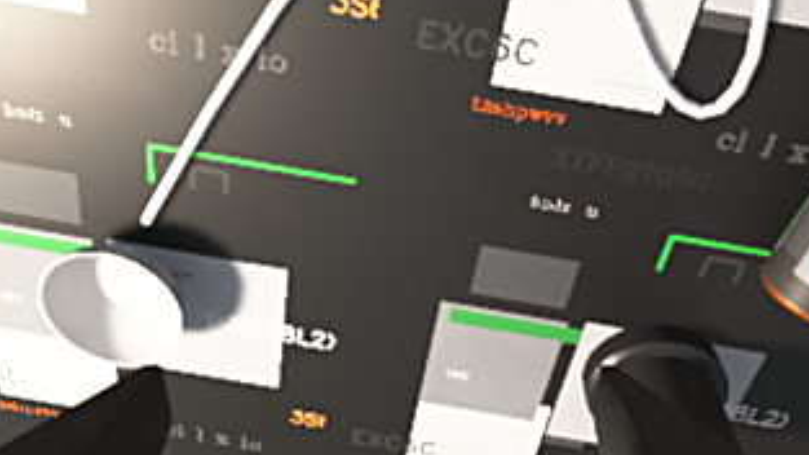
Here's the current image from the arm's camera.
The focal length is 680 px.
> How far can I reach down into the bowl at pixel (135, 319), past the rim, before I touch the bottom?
About 3.1cm
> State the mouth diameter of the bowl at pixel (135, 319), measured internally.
About 8.8cm
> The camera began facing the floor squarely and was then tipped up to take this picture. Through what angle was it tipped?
About 34 deg
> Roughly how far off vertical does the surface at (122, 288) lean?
About 89 deg
